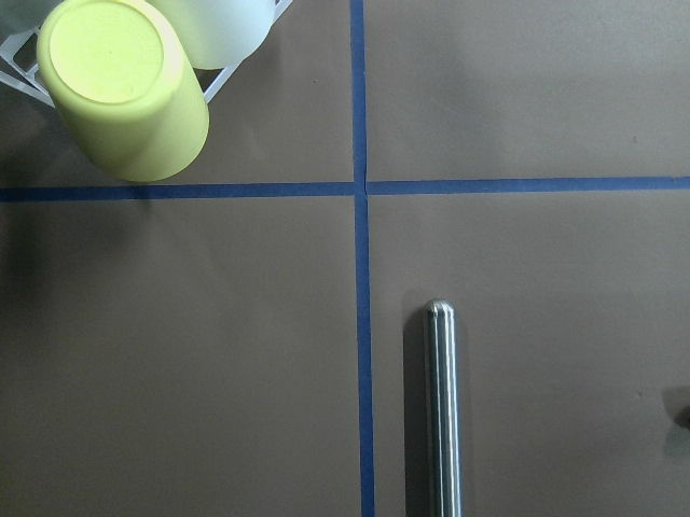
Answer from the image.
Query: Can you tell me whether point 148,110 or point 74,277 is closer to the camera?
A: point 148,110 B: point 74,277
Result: A
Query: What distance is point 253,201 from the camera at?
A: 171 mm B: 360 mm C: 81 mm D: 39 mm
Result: B
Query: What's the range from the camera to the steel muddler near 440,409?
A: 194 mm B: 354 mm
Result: B
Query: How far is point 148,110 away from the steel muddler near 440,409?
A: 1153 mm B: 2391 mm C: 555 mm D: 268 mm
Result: D
